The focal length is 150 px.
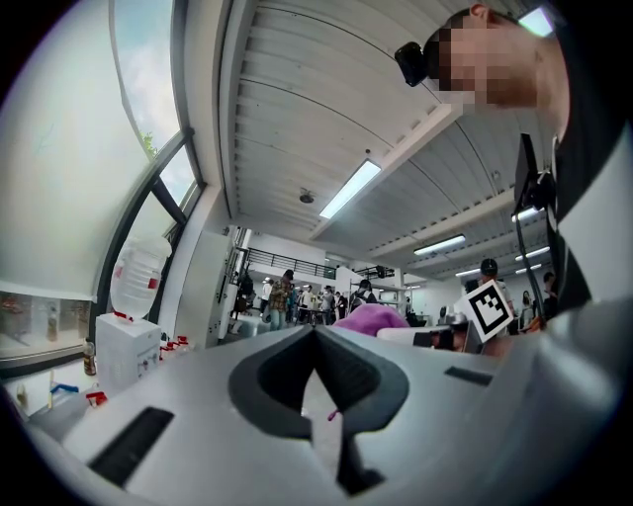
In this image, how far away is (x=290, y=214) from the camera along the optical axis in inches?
120.29

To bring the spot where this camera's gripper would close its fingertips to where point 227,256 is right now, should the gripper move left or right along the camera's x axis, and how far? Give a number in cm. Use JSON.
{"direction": "left", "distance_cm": 120.9}

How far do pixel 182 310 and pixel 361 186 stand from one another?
101.94 inches

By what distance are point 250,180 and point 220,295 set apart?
6.048ft

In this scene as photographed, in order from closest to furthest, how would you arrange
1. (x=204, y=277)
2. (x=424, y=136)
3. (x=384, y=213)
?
(x=424, y=136) → (x=204, y=277) → (x=384, y=213)

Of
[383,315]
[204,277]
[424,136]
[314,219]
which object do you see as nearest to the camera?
[383,315]

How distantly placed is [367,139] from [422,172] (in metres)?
0.895

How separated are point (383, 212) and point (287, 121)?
2.123 m

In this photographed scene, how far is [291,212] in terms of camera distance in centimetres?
296.8

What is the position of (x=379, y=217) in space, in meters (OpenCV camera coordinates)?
(1.244, -0.721, 2.720)

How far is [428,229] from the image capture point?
2.708 metres

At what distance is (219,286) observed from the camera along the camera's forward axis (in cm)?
174.6

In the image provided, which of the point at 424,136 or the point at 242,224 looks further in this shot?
the point at 242,224

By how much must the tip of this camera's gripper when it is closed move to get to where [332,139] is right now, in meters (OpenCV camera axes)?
(0.194, -1.363, 1.333)

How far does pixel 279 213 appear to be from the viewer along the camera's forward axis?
304.3cm

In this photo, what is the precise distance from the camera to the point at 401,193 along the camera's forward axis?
203.5 cm

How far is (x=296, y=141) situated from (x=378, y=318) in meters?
1.968

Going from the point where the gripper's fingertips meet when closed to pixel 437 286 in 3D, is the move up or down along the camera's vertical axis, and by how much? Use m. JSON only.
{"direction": "down", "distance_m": 1.098}

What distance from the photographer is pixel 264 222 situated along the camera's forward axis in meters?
3.282

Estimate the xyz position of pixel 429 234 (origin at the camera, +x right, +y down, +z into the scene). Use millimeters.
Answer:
(2413, -430, 2685)

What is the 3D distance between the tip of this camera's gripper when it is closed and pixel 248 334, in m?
3.575

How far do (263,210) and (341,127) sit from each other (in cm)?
222.0

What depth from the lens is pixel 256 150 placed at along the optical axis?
165.6cm

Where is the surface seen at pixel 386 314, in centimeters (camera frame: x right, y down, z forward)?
(11.6, 9.8, 22.2)

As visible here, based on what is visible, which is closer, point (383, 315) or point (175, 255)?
point (383, 315)

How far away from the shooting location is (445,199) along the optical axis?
1888 mm

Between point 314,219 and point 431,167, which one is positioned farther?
point 314,219
